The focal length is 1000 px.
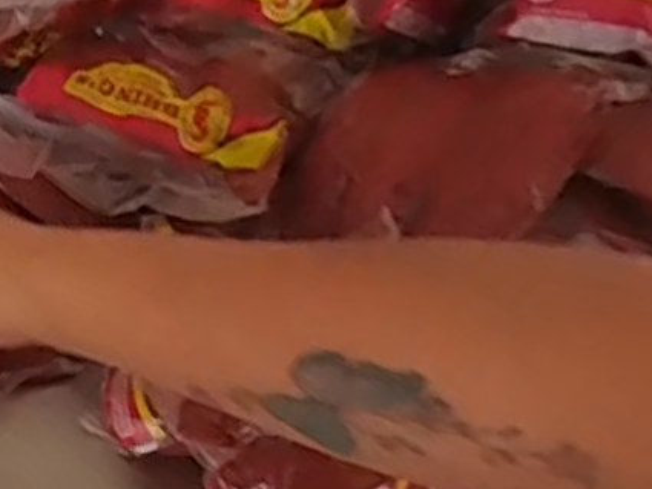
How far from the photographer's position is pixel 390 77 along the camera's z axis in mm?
469

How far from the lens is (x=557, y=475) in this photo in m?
0.298

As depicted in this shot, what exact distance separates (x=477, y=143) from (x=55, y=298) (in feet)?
0.679

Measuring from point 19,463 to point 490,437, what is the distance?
31.3cm

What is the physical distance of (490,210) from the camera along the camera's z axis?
44.0 centimetres

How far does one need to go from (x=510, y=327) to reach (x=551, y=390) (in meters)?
0.020

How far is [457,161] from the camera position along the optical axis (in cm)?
44.4

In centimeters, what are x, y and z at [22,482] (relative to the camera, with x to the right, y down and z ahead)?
(-16.4, 13.1, 52.5)

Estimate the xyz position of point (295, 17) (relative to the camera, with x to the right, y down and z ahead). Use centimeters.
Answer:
(-1.7, -10.5, 48.9)

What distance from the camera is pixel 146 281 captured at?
30.1 centimetres

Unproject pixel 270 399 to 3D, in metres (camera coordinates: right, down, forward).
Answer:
(-0.018, 0.048, 0.312)

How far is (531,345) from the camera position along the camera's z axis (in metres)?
0.288

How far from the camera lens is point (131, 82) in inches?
17.84

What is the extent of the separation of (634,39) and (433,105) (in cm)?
7.7

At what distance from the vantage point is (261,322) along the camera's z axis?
299mm

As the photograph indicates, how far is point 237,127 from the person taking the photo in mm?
447
